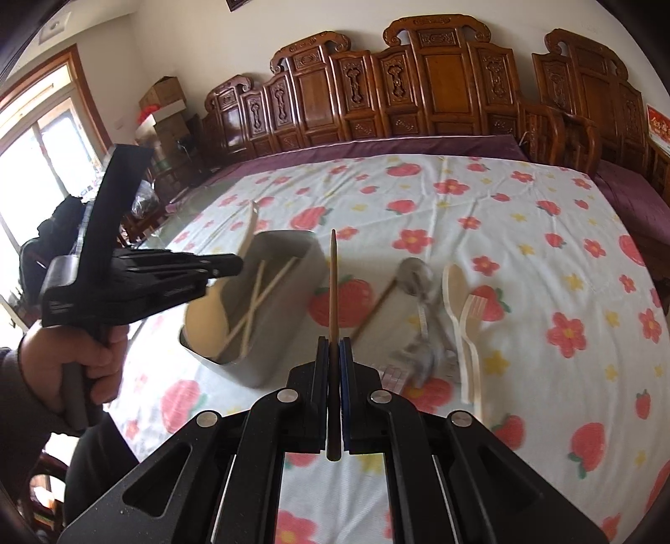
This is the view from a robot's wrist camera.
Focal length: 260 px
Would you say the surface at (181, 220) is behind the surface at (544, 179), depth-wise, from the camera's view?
yes
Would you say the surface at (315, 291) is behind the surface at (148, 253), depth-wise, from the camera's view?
yes
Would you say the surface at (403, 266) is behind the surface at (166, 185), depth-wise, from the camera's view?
no
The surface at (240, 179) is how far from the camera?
84.7 cm
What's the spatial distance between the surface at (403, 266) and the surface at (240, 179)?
77.4 cm
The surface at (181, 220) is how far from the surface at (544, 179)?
104.3 cm
